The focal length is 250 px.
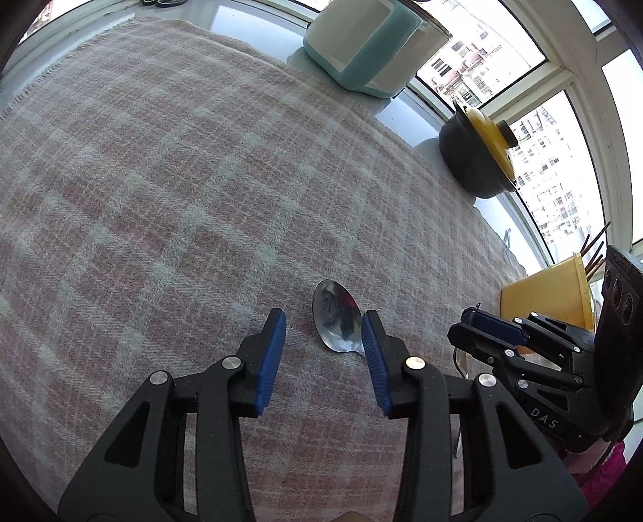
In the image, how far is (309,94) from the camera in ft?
0.717

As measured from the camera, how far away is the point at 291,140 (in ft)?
0.605

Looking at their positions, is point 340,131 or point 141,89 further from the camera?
point 340,131

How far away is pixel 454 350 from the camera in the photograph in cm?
20.0

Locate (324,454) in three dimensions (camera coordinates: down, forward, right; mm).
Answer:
(123, 115, 1)

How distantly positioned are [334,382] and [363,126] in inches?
9.63

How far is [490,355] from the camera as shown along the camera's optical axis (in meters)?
0.122

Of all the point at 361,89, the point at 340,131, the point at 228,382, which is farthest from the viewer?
the point at 361,89

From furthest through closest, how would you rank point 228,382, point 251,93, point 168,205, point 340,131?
point 340,131 > point 251,93 > point 168,205 > point 228,382

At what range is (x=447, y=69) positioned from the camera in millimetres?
1728

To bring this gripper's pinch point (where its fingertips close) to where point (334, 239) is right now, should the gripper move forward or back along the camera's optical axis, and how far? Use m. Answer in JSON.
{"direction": "forward", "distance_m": 0.041}

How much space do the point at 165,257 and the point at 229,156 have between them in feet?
0.265

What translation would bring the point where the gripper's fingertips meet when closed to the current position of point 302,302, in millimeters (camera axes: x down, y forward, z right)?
(-6, 14, -12)

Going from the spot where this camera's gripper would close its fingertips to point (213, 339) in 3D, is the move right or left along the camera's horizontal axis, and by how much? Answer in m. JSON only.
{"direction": "left", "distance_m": 0.055}

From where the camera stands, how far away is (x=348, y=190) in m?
0.195

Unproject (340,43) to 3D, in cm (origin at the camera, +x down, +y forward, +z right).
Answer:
(-24.8, 21.4, 2.1)

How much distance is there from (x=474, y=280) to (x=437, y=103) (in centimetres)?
38.1

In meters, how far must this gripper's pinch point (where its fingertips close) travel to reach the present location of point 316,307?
0.013

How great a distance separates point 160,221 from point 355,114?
228mm

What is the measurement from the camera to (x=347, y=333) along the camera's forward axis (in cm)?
14.9

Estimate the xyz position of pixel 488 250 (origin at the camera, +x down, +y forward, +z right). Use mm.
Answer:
(-4, 311, 249)

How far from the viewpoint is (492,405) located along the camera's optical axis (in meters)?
0.050

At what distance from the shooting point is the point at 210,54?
17.4 cm

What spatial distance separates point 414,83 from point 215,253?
49.2 cm

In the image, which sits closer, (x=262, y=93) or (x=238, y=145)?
(x=238, y=145)

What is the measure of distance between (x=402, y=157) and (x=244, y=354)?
10.32 inches

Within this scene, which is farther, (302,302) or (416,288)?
(416,288)
